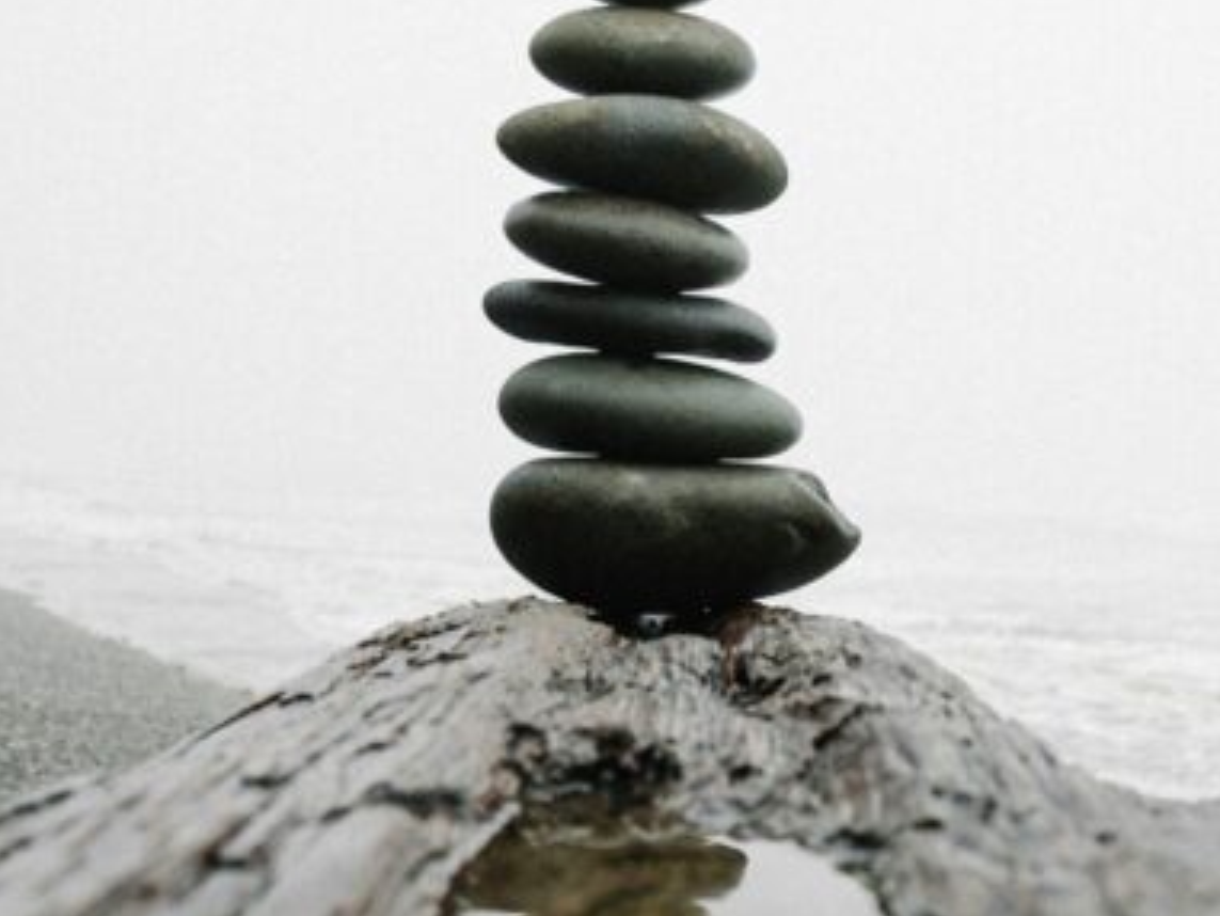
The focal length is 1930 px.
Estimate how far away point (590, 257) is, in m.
0.45
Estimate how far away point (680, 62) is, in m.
0.46
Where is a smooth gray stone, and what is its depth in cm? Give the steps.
Position in the image: (667, 533)
Edge pixels: (491, 526), (856, 539)
Apparent size = √((856 - 491)² + (539 - 526)²) = 365 px
True size ≈ 8.2 cm
Distance from the camera = focal length · true size / apparent size = 1930 · 8.2 / 365 = 43.4 cm
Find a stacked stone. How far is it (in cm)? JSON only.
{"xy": [648, 309], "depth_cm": 45.3}
